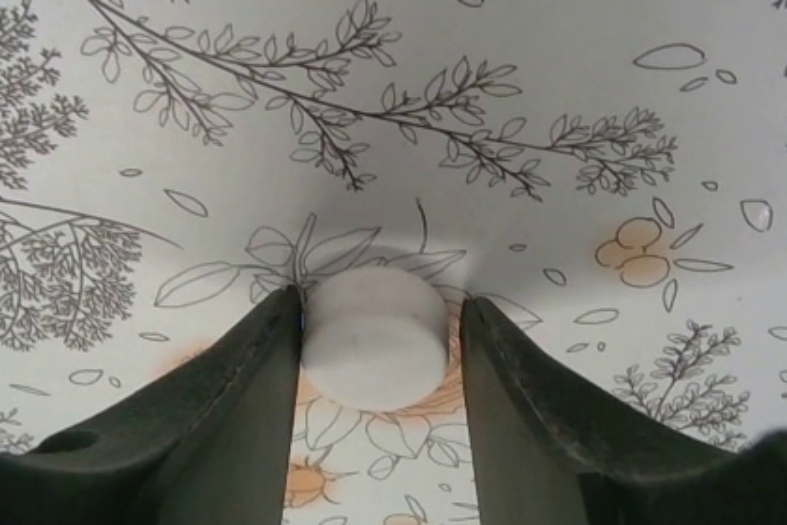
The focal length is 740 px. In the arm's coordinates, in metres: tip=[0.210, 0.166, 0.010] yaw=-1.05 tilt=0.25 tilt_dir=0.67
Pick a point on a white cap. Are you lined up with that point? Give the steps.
White cap: pixel (377, 340)
Going straight down, the gripper lands at: (379, 309)
Gap right in the image ≈ 0.000 m
Gap up in the image ≈ 0.001 m
Image right, in the arm's axes = (cos(yaw), sin(yaw)) = (cos(-1.05), sin(-1.05)) = (0.498, -0.867)
Image up, in the arm's axes = (-sin(yaw), cos(yaw)) = (0.867, 0.498)
Move = gap right · image right + gap up · image up = 0.000 · (0.498, -0.867) + 0.001 · (0.867, 0.498) = (0.001, 0.000) m
New position = tip + move = (0.210, 0.166) + (0.001, 0.000) = (0.211, 0.166) m
Length of the move = √(0.001² + 0.000²) = 0.001 m
Lined up (within 0.02 m)? 0.001 < 0.02, so yes
